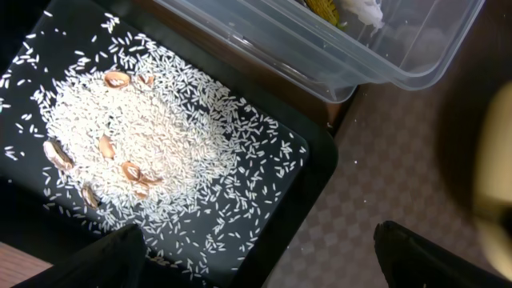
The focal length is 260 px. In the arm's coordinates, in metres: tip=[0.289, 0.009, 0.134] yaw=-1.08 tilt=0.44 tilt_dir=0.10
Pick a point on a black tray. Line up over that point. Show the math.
Black tray: pixel (262, 258)
Spot straight below the gripper: (229, 173)
Gap right in the picture ≈ 0.029 m
Gap up in the picture ≈ -0.077 m
Picture right, in the arm's axes = (cos(yaw), sin(yaw)) = (cos(-1.08), sin(-1.08)) = (0.471, -0.882)
Picture up, in the arm's axes = (-sin(yaw), cos(yaw)) = (0.882, 0.471)
Move = gap right × picture right + gap up × picture up = 0.029 × (0.471, -0.882) + (-0.077) × (0.882, 0.471) = (-0.054, -0.062) m
New position = tip + move = (0.289, 0.009) + (-0.054, -0.062) = (0.235, -0.053) m
Length of the move = √((-0.054)² + (-0.062)²) = 0.082 m
Lined up already (within 0.02 m)? 0.082 ≥ 0.02, so no
